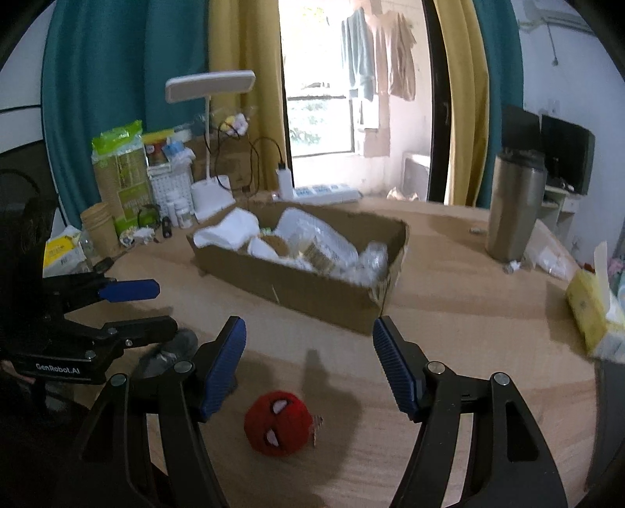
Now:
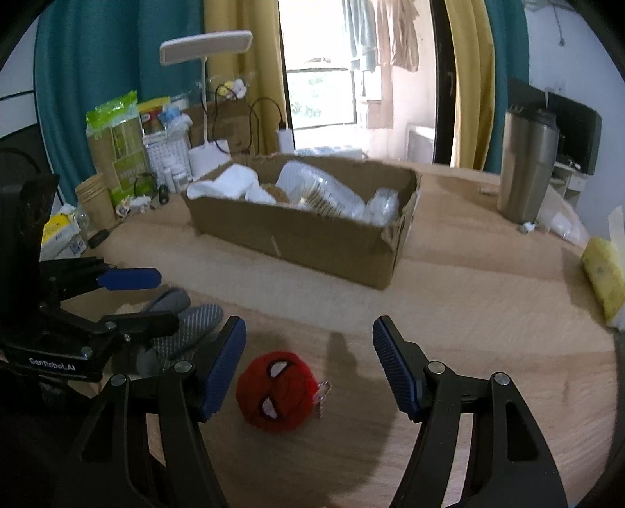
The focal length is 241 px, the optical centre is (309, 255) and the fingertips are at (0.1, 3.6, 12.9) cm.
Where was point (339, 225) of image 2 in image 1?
[332, 284]
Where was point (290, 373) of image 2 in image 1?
[289, 409]
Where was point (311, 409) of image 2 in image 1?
[307, 438]
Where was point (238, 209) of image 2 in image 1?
[242, 261]
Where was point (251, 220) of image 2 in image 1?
[253, 271]
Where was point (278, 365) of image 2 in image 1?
[279, 403]
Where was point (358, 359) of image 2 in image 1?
[347, 397]
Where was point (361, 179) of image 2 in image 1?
[355, 229]
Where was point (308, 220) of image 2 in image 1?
[306, 277]
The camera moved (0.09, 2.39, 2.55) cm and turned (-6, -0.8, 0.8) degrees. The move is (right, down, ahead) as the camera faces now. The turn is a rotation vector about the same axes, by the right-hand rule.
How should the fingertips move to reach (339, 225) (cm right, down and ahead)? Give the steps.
Match in image 1: (332, 284)
Lens distortion: small
Corrected for the turn = (332, 284) rotated by (6, 0.8, -0.8) degrees = (335, 258)
Parallax in y = 258 − 225 = 33 px
Pixels from centre = 258 − 255 = 3 px
Depth = (focal length × move down − pixels from centre × move ahead) / parallax = (241 × 2.39 − 3 × 2.55) / 33 = (575.99 − 7.65) / 33 = 568.34 / 33 = 17.2 cm
Right of the camera = (x − centre x) × depth / focal length = (339 − 309) × 17.2 / 241 = 2.1 cm
Down from the camera = (y − centre y) × depth / focal length = (225 − 255) × 17.2 / 241 = -2.1 cm
Offset = (right, down, depth) − fingertips = (2.1, -2.1, 17.2) − (0.1, 3.6, 12.9) = (2.0, -5.7, 4.3) cm
Between the fingers? no
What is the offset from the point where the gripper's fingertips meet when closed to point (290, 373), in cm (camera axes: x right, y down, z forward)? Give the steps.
Match in image 1: (289, 409)
Lens distortion: too large to triangulate
Depth by eye ≈ 12.4 cm
Right of the camera ≈ -1.1 cm
Down from the camera ≈ 6.6 cm
Offset = (right, down, depth) − fingertips = (-1.1, 6.6, 12.4) − (0.1, 3.6, 12.9) = (-1.2, 3.0, -0.5) cm
Between the fingers? no
